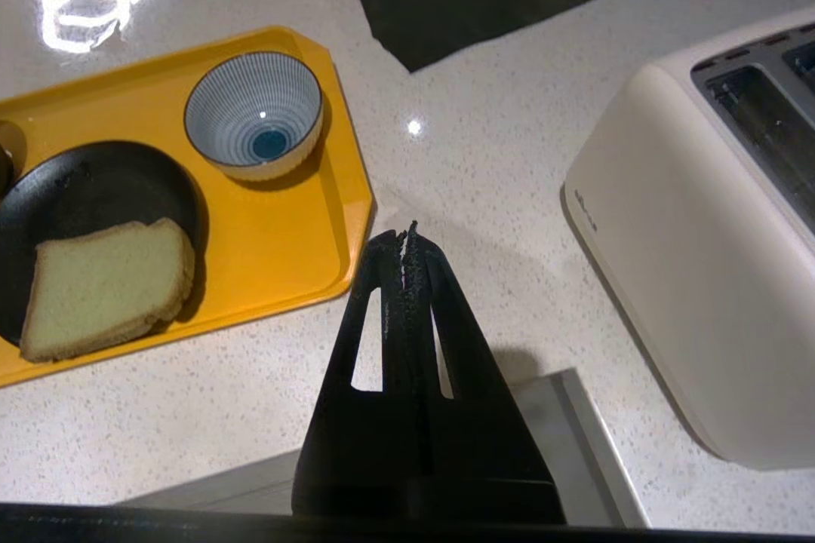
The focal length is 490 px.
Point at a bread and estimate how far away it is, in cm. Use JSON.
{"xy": [115, 274], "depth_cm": 38.3}
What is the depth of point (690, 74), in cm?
24.4
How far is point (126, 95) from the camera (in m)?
0.488
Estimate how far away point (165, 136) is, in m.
0.466
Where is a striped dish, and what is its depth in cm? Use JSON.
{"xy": [252, 111], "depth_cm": 43.7}
